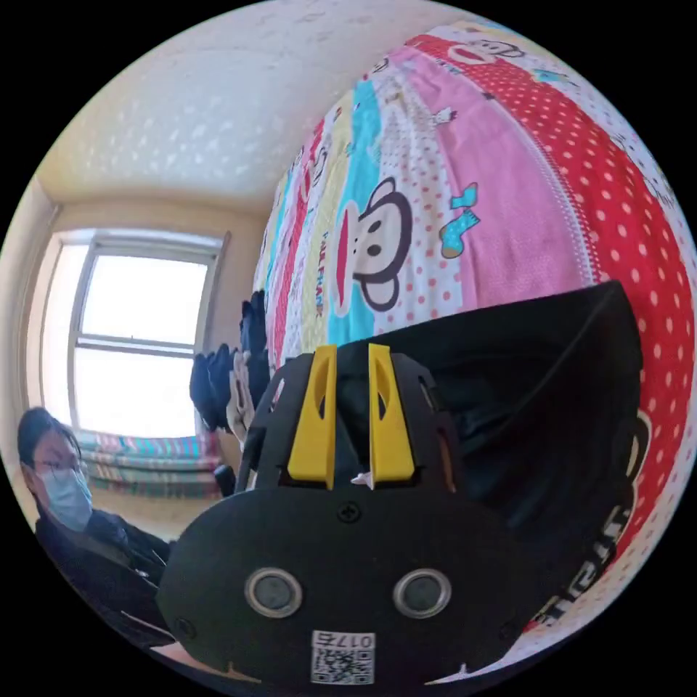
Which is closer: the spot at (467, 432), the spot at (369, 222)? Answer in a sentence.
Answer:
It looks like the spot at (467, 432) is nearer.
Quick sanity check: the spot at (297, 316) more than 0.25 m out from the camera? Answer yes or no.
Answer:
Yes.
Distance of the spot at (340, 268) from the lens (m)? Tell me briefly.
Answer:
Looks like 0.275 m.
What's the range from the camera to the spot at (402, 316) (m)? Answer in a sentence.
Answer:
It's 0.189 m away.
How far is the spot at (248, 213) from me, looking through this camera (m)? Tell me briefly.
Answer:
Looks like 1.161 m.
From this vantage point, how far off is the spot at (335, 322) (m)? Tell me briefly.
Answer:
0.282 m.
